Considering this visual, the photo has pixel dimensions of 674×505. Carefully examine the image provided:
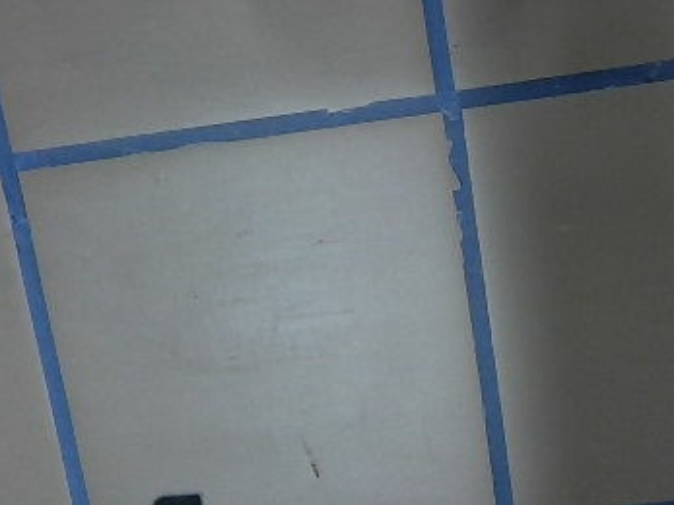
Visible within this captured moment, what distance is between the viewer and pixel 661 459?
0.489 metres

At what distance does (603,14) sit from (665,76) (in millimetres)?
44

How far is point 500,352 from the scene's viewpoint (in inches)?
19.12

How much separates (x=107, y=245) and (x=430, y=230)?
0.573ft

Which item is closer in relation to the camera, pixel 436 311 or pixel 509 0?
pixel 509 0

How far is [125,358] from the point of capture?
0.515m

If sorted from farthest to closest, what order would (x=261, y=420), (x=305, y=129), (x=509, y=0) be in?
(x=261, y=420), (x=305, y=129), (x=509, y=0)

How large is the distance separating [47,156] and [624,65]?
12.02 inches

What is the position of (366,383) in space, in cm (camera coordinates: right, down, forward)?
(1.6, 7.2, 50.0)

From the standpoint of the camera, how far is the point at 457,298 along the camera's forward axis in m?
0.481

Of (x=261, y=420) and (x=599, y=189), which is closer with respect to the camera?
(x=599, y=189)

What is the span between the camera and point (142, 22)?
46.6 centimetres

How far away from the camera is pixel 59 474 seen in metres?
0.539

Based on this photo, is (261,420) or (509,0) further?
(261,420)

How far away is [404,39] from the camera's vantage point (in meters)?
0.451

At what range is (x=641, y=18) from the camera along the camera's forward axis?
430mm

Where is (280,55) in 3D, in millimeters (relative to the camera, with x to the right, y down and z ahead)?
(-29, -102, 462)

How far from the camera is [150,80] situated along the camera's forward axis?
47.3 centimetres

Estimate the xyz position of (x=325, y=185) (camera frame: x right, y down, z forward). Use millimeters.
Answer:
(-6, -35, 475)

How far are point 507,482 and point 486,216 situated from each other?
0.497 ft

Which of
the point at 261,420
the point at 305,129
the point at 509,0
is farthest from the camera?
the point at 261,420

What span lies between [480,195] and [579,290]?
0.073 metres

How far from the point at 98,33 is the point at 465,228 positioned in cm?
21.6
